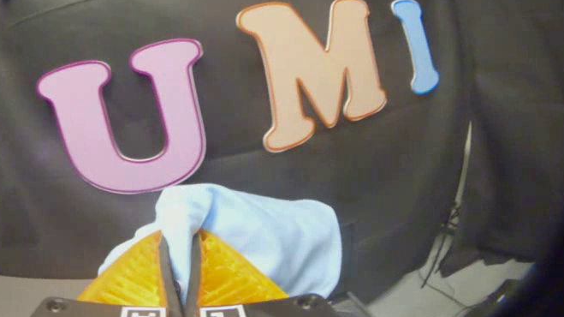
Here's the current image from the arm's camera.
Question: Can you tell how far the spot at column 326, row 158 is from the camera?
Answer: About 64.2 cm.

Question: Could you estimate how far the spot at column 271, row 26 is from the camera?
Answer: About 50.7 cm.

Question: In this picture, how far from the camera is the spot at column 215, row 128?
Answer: About 51.4 cm.

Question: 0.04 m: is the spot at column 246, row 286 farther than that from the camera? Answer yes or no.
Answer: Yes.

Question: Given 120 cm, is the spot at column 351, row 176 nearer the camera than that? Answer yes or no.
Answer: Yes.

